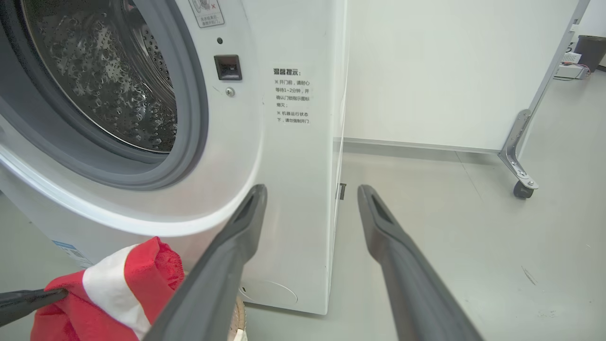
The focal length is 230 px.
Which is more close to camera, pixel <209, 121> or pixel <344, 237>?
Pixel <209, 121>.
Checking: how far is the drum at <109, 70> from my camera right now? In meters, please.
0.537 meters.
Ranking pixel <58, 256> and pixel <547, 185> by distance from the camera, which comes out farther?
Pixel <547, 185>.
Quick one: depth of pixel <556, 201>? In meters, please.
0.712 meters.
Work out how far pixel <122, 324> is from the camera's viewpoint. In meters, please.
0.238 meters.
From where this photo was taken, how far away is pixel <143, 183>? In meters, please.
0.323 meters.
